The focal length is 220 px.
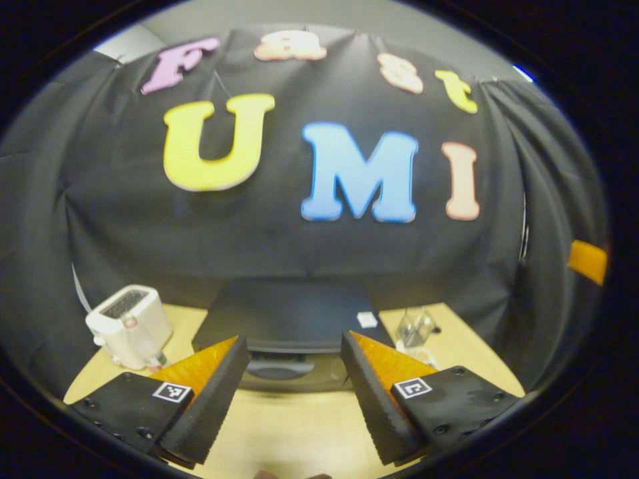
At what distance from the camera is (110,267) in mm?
529

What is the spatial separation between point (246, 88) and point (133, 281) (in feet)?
2.937

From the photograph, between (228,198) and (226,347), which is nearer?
(226,347)

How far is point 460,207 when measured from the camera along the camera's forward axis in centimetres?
66.5

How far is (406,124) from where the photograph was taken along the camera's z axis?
581mm

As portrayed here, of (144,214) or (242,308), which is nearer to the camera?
(242,308)

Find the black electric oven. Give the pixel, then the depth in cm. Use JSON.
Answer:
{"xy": [289, 313], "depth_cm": 38.5}

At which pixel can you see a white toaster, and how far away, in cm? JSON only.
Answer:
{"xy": [128, 322], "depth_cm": 26.0}

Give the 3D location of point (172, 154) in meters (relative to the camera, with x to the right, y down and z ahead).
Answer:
(-0.437, -0.303, 0.487)

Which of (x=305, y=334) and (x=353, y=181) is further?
(x=353, y=181)

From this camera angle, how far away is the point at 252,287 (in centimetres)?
47.8

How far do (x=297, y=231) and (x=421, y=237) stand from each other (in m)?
0.416

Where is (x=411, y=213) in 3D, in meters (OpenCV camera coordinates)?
(0.301, -0.096, 0.647)

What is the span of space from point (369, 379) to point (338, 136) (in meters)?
0.645

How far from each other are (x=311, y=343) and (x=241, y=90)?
786 mm

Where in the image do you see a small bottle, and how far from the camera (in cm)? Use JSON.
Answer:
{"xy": [150, 355], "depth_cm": 27.3}

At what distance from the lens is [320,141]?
1.848 feet

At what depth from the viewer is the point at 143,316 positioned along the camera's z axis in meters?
0.355

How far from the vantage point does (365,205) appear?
2.052 feet

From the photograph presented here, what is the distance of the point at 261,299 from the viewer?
1.399ft
